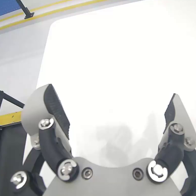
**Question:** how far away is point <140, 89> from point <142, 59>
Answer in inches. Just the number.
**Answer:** 2.8

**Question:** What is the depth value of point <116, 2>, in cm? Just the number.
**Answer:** 143.8

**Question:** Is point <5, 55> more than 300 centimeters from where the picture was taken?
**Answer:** nope

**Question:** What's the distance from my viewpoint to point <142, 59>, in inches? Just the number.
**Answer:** 9.2

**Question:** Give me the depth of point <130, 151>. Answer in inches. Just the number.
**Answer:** 6.7

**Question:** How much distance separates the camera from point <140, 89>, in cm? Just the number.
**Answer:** 20.6

